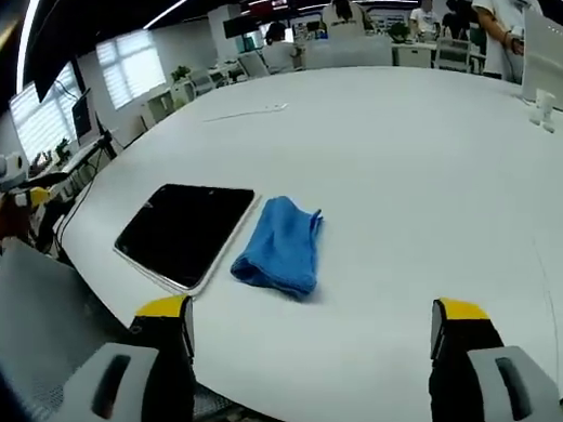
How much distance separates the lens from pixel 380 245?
8.07 inches

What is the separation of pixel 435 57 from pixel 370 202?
10.334ft

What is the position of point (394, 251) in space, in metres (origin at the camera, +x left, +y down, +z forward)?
(-0.106, 0.040, 0.195)

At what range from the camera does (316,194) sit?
11.03 inches

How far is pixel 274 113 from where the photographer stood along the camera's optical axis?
568 millimetres

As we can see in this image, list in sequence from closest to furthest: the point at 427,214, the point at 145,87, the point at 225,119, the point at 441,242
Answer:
the point at 441,242
the point at 427,214
the point at 225,119
the point at 145,87

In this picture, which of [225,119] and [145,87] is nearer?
[225,119]

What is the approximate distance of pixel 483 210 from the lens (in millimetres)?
190

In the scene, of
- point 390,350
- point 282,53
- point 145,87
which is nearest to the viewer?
point 390,350

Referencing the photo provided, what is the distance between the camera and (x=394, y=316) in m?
0.15

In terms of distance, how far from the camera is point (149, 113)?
3690 millimetres

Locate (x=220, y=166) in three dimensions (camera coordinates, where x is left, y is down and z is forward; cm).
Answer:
(11.3, -8.1, 40.3)

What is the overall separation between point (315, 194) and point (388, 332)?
183 mm

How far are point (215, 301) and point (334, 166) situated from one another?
23.7cm

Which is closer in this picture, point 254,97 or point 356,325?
point 356,325

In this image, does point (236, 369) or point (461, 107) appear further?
point (461, 107)

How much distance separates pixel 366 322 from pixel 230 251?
6.12 inches

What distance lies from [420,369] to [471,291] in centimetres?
8.3

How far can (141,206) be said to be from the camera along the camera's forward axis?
373 millimetres

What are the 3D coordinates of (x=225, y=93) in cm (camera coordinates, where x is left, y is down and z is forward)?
(28.9, -58.2, 101.1)

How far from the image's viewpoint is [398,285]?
0.558ft

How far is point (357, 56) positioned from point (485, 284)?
1.24m

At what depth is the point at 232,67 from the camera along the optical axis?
2.80 m
